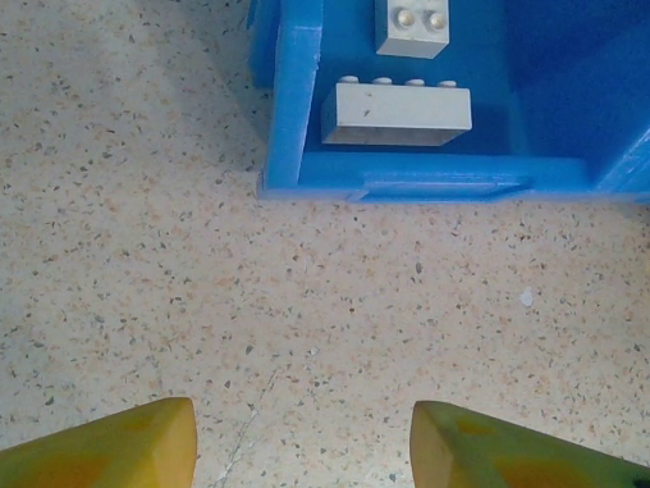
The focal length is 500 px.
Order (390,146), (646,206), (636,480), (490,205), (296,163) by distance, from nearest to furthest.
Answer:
(636,480) → (296,163) → (390,146) → (490,205) → (646,206)

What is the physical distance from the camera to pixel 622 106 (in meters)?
0.203

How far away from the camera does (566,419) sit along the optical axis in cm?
27.3

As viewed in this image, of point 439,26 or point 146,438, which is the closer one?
point 146,438

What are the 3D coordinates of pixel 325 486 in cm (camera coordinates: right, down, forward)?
(0.0, 11.8, 24.1)

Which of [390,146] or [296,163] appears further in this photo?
[390,146]

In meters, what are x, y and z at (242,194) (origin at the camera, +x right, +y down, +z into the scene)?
(-0.040, -0.024, 0.241)

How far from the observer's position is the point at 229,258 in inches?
9.36

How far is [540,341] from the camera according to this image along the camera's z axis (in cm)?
27.3

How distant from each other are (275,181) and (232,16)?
11.2 cm

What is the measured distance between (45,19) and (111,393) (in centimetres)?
17.7

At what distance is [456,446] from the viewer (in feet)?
0.235

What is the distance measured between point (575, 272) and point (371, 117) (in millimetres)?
149

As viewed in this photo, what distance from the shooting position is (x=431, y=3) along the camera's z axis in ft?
0.798

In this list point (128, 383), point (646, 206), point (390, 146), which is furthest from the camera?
point (646, 206)

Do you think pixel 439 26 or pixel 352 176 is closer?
pixel 352 176

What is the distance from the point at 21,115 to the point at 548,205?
0.271 m

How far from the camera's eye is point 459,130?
0.231m

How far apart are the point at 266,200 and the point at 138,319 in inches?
3.25

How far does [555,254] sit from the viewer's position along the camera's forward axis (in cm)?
27.8

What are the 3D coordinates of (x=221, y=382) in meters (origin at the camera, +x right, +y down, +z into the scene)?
(-0.049, 0.065, 0.233)

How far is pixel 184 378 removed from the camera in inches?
9.03
